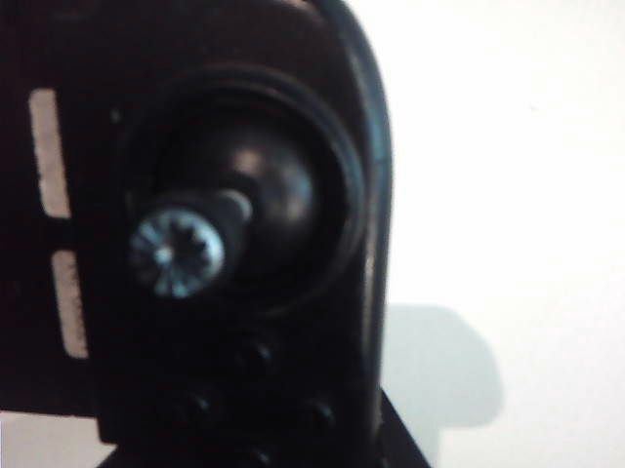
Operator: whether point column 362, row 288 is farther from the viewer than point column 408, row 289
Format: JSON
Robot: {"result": false}
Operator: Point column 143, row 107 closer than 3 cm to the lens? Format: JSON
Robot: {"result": false}
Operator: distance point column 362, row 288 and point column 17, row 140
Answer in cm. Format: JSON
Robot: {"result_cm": 5.8}
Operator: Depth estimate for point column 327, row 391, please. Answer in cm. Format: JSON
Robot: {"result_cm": 7.1}
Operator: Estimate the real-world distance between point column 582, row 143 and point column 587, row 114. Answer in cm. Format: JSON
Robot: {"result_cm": 0.6}
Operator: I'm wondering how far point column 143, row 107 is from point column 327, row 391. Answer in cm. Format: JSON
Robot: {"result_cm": 5.1}
